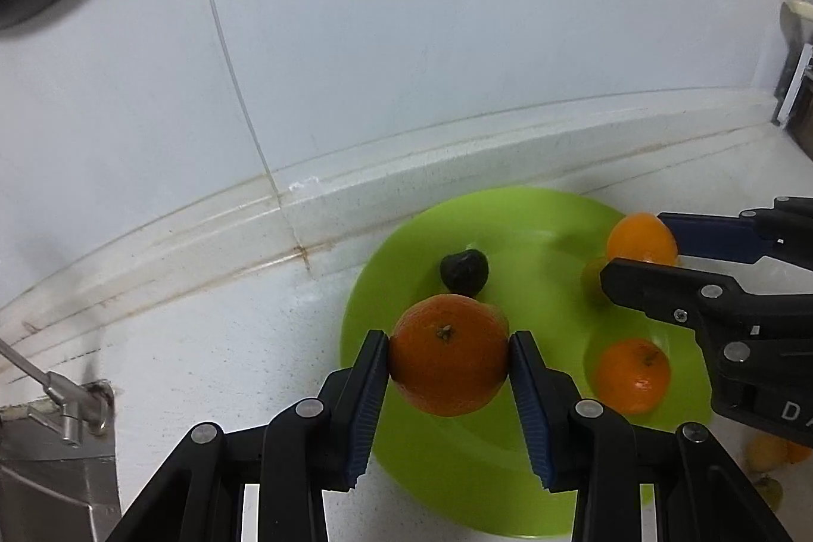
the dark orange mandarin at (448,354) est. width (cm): 3.5
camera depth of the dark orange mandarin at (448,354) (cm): 9.8
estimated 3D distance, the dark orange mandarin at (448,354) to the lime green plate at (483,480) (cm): 8.7
